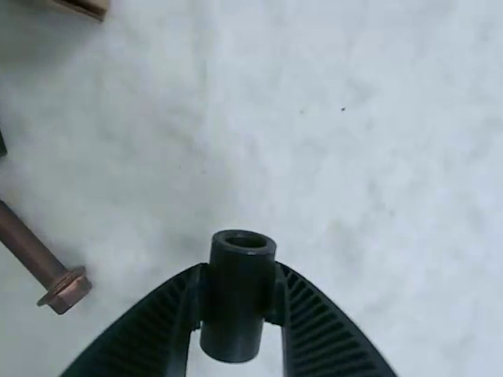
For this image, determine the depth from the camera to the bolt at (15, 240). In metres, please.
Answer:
0.139 metres
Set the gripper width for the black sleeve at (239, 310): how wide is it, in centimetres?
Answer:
2.0 centimetres
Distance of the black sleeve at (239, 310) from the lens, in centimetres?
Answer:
11.7 centimetres
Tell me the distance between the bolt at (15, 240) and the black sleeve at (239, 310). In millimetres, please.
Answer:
81 millimetres
